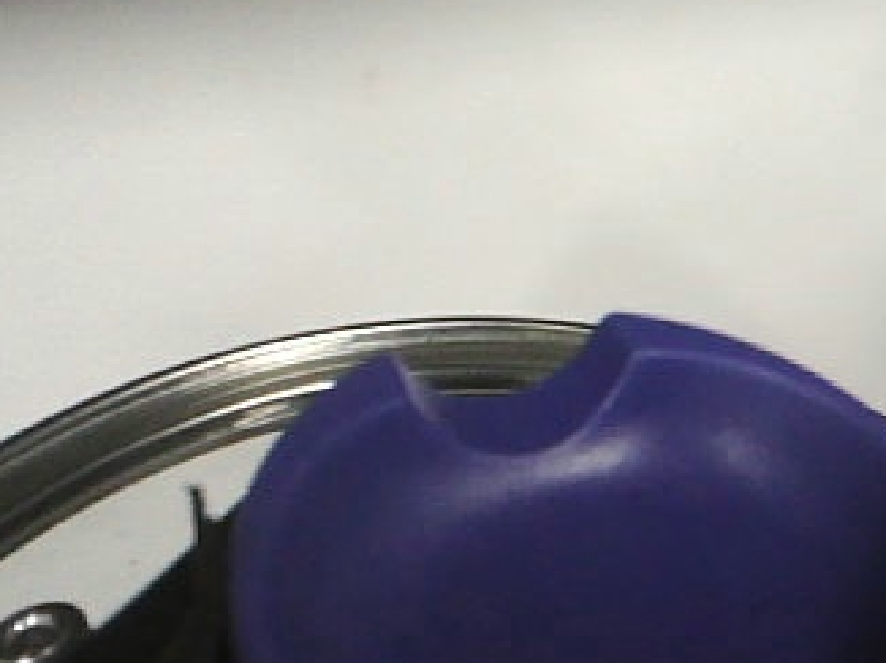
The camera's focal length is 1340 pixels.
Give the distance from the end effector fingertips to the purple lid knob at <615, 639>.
Close to 0.014 metres.

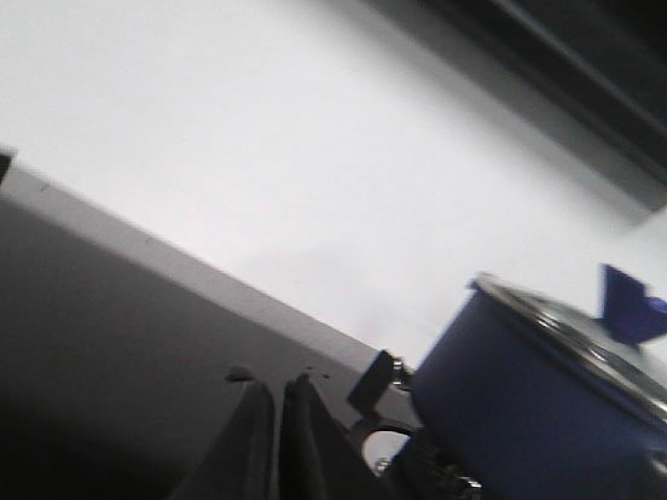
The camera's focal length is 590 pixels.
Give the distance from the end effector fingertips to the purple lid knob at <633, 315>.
Close to 0.292 metres.

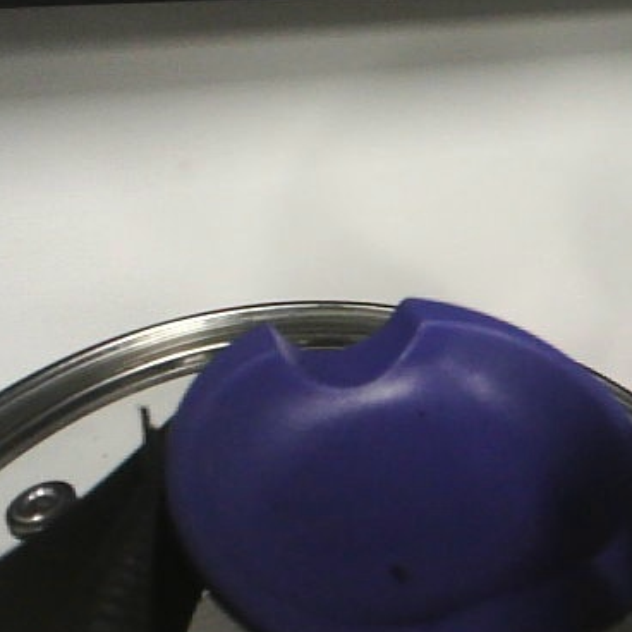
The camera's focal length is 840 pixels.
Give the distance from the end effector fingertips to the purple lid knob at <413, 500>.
Close to 0.014 metres.

